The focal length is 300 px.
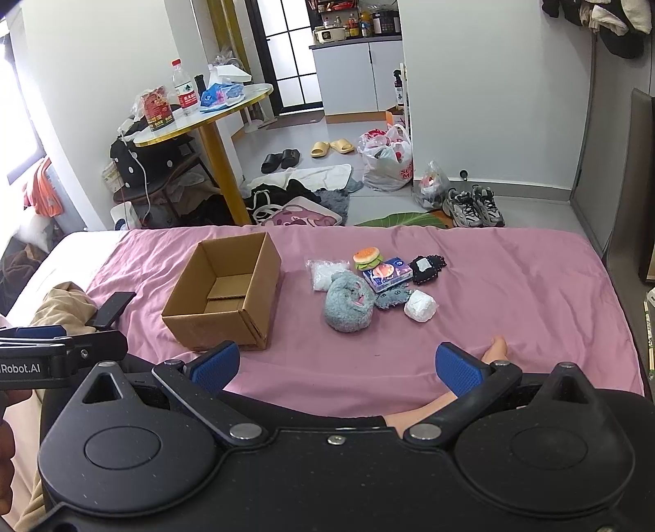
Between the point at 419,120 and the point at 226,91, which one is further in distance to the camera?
the point at 419,120

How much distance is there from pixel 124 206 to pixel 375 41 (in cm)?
201.5

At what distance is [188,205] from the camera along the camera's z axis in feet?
4.874

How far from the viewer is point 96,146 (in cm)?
108.4

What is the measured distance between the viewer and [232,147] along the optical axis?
5.523ft

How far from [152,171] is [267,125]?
1818mm

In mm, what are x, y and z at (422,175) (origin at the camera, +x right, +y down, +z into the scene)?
(416, -458, 1383)

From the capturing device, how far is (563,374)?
70mm

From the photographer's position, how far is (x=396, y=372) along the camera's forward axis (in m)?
0.372

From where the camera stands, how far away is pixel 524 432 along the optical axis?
49 mm

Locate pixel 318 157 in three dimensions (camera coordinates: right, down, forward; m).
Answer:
(-0.121, -0.740, 1.909)

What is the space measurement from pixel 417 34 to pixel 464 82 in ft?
0.911

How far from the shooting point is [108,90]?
1.036 metres

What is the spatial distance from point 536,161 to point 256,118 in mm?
2566

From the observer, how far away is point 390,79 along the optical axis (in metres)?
1.992

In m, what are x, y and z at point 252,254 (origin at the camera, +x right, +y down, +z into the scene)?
(-0.152, -0.029, 0.538)

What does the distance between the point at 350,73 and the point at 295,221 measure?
1572mm

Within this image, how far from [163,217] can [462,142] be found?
1.437 m

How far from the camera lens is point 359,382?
0.364m

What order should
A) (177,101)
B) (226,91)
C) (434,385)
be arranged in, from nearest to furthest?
(434,385) < (226,91) < (177,101)

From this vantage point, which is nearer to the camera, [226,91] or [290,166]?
[226,91]

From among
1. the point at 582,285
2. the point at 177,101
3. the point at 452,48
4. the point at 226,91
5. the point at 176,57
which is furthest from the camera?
the point at 176,57

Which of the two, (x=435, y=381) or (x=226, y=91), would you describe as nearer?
(x=435, y=381)
